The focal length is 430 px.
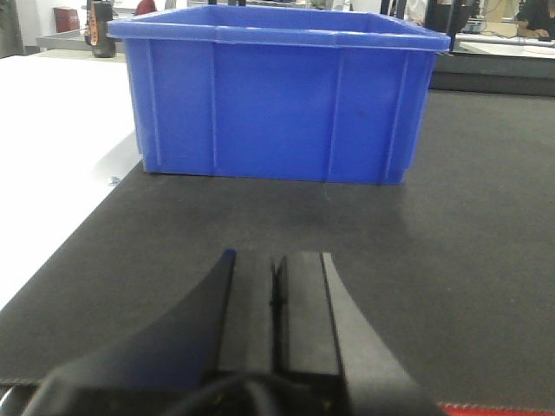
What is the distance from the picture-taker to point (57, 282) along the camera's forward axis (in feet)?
1.080

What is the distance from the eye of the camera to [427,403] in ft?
0.221

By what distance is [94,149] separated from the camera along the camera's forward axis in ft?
2.184

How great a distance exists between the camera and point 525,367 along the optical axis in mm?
269

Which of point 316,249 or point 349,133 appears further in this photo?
point 349,133

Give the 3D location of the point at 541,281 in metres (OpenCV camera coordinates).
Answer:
(0.224, 0.076, 0.354)

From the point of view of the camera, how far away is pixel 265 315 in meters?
0.088

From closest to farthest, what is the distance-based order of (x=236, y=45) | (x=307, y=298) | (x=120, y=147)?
(x=307, y=298)
(x=236, y=45)
(x=120, y=147)

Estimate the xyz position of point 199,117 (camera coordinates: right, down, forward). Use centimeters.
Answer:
(-7.6, -8.0, 47.9)

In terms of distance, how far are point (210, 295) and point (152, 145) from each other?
0.429 m

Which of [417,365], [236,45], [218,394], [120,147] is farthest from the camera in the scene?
[120,147]

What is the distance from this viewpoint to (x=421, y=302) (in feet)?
1.054

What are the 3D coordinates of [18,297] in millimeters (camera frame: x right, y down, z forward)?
(-179, 79, 313)

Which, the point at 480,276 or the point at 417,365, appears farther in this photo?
the point at 480,276

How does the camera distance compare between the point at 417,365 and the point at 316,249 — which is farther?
the point at 316,249

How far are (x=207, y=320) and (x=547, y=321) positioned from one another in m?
0.318

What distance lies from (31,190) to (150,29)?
25.0 centimetres

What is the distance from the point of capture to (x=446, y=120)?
2.633 ft

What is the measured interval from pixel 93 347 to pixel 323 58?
338 millimetres

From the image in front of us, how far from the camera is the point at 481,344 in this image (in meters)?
0.286

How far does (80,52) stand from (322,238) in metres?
1.412

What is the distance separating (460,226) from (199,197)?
0.891 feet

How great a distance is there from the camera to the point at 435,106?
0.889 m
